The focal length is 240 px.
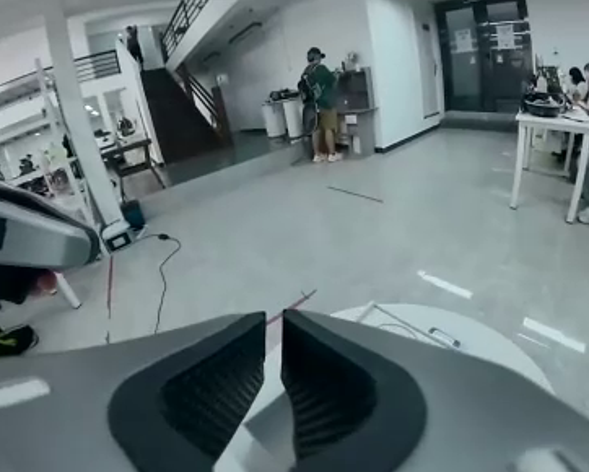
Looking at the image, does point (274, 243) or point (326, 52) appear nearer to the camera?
point (274, 243)

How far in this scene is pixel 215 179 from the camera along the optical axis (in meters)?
3.293

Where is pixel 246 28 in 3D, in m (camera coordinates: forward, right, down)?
(3.638, -0.879, -3.969)

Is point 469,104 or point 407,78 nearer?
point 407,78

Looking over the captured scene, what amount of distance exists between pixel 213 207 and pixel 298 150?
1.851 m

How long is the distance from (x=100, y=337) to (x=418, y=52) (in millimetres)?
5678

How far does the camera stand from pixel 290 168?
3715mm

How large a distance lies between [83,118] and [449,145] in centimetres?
515.1

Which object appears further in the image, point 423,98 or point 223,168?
point 423,98

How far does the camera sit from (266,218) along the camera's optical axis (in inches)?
96.70

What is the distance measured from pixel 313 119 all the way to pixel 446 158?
198.3cm

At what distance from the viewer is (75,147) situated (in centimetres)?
197.5

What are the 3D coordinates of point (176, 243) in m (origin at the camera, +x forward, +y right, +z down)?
(2.282, -1.159, 0.098)

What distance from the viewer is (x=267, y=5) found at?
3.263 m

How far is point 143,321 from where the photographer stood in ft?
4.761

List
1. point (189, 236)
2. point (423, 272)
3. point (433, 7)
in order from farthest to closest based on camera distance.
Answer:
point (433, 7)
point (189, 236)
point (423, 272)

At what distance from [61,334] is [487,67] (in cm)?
689.3

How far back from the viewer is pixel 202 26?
3483 mm

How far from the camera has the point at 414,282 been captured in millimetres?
1464

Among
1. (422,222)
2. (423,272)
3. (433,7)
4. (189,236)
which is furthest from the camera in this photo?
(433,7)

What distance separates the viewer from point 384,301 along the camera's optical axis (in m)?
1.392

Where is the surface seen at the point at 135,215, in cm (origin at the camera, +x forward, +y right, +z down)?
(267.8, -195.2, -19.7)

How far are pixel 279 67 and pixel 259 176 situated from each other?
8.359ft
